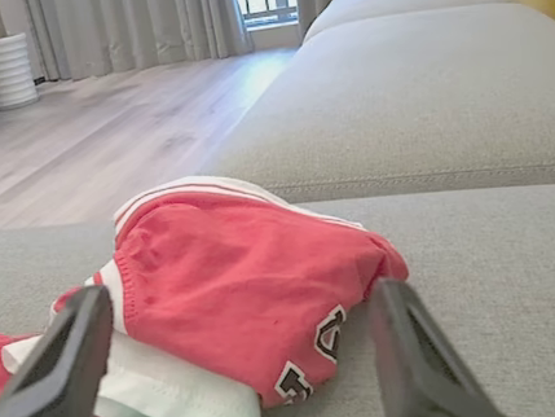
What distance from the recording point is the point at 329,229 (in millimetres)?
306

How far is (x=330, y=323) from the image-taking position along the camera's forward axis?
0.267 metres

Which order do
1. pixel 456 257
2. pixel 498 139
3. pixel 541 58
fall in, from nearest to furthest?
pixel 456 257 < pixel 498 139 < pixel 541 58

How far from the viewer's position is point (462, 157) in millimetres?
651

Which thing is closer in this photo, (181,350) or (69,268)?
(181,350)

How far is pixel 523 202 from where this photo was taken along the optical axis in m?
0.448

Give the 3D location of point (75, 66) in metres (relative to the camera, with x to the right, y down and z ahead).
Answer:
(-1.294, -0.904, 4.060)

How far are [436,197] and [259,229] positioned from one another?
232mm

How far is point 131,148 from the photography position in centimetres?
225.2

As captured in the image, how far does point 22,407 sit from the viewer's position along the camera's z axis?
0.076 meters

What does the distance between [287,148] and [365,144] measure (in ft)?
0.288

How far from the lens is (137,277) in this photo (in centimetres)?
26.6

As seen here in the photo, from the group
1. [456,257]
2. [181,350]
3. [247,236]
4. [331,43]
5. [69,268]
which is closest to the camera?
[181,350]

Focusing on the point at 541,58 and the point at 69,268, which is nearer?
the point at 69,268

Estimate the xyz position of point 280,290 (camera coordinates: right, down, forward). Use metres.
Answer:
(0.001, 0.034, 0.265)

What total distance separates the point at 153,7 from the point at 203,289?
12.732 feet

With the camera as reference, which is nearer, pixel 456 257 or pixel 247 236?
pixel 247 236

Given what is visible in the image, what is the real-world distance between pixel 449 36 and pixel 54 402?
1139 mm

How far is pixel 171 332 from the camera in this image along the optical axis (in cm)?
24.6

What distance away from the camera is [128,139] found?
2365 millimetres

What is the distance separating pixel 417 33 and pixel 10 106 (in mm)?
2743

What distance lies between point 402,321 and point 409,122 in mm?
641

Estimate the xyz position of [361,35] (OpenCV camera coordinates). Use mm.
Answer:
(164, -341, 1307)
